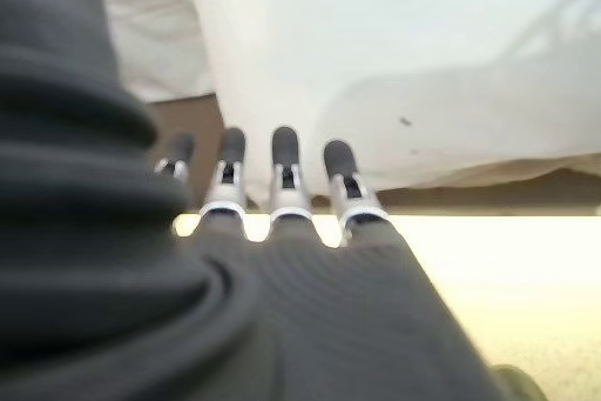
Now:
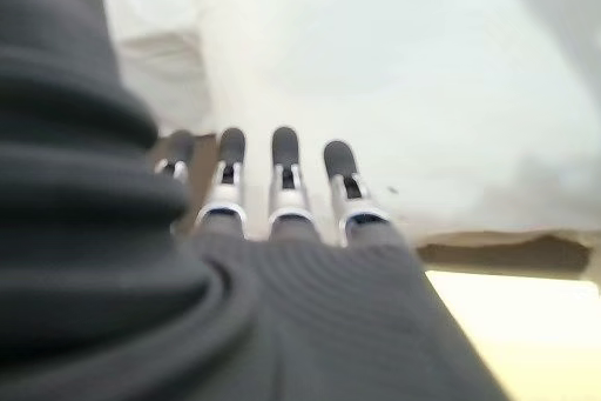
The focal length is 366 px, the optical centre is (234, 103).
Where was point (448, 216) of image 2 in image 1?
[464, 151]
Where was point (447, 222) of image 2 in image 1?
[462, 157]
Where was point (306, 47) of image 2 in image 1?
out of view
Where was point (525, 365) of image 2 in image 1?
[532, 306]
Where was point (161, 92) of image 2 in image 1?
[152, 51]
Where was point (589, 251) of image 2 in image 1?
out of view
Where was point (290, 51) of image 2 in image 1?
out of view
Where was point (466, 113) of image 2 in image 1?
[484, 37]
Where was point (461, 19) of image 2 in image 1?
out of view
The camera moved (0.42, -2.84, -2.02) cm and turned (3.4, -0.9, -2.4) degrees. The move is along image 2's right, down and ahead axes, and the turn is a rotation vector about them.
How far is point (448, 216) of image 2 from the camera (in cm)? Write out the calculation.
Match in image 1: (464, 151)
Lens distortion: too large to triangulate
Estimated depth: about 27.8 cm
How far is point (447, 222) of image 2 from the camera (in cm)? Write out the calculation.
Match in image 1: (462, 157)
Lens distortion: too large to triangulate
Estimated depth: about 28.2 cm
